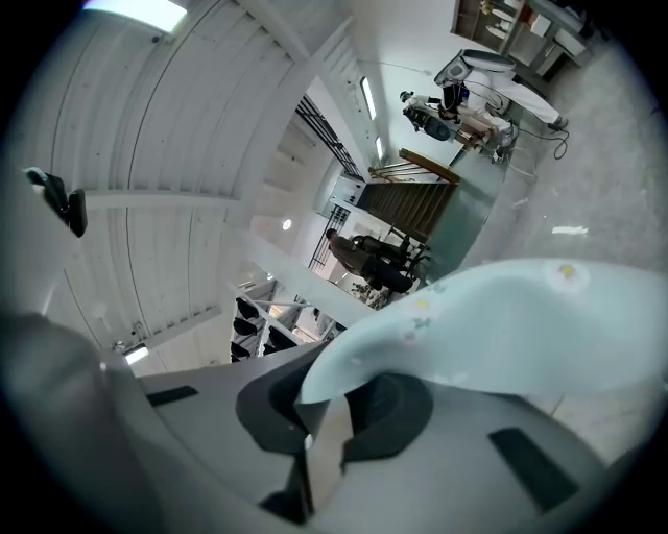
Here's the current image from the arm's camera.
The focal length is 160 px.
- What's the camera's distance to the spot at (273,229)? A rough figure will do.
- Around 280in.
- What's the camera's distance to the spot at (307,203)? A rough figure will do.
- Around 298in.
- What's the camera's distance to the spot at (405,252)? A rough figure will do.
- Around 88in.
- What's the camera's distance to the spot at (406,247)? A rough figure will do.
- Around 87in.
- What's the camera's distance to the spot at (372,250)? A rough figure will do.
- Around 87in.
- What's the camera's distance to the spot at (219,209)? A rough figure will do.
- Around 65in.
